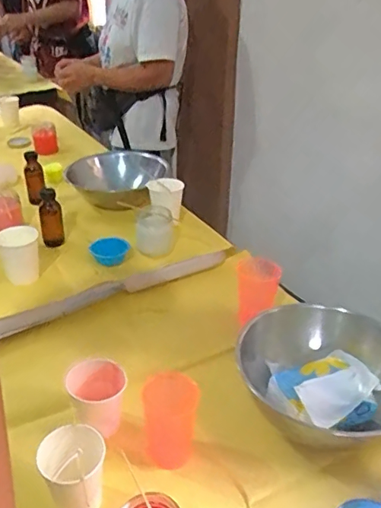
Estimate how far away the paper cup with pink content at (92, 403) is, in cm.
64.4
